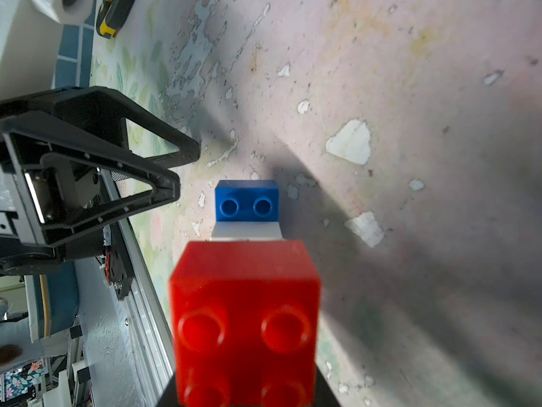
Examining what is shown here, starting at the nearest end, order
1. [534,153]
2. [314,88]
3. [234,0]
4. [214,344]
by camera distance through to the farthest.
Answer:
1. [214,344]
2. [534,153]
3. [314,88]
4. [234,0]

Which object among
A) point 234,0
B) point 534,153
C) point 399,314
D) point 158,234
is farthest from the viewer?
point 158,234

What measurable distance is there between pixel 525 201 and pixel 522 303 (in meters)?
0.029

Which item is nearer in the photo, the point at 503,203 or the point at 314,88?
the point at 503,203

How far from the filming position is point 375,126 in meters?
0.114

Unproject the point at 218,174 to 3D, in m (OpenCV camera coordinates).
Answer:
(-0.039, -0.019, 0.187)

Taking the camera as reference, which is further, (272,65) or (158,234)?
(158,234)

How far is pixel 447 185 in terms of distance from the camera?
0.326ft

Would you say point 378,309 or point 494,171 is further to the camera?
point 378,309

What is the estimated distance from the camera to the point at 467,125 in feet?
0.311

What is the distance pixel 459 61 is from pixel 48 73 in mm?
215

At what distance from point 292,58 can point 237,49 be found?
4.8 cm

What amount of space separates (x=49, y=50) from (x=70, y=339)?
77.2 cm

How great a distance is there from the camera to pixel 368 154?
117 millimetres

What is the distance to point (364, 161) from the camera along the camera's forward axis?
0.118 meters

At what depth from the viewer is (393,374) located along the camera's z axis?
11.5 centimetres

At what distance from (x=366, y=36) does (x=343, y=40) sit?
10 mm

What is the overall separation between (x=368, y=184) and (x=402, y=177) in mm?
13

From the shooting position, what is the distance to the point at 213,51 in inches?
7.26

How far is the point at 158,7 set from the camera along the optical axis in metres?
0.239

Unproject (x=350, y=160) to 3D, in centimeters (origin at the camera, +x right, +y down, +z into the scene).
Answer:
(3.4, -1.8, 12.2)

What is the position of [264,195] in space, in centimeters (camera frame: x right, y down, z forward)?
(-0.4, -0.3, 12.5)

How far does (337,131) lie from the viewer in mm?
125
